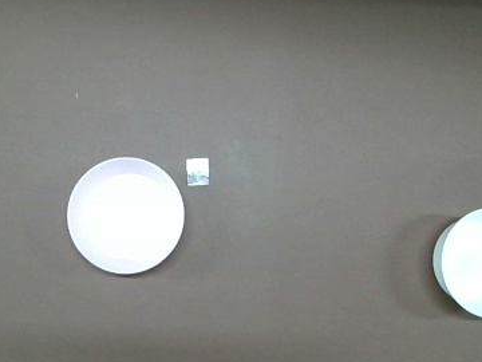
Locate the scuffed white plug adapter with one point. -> I don't see a scuffed white plug adapter.
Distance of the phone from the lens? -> I'd need a view that shows the phone, and this one doesn't.
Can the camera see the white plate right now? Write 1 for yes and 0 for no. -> 1
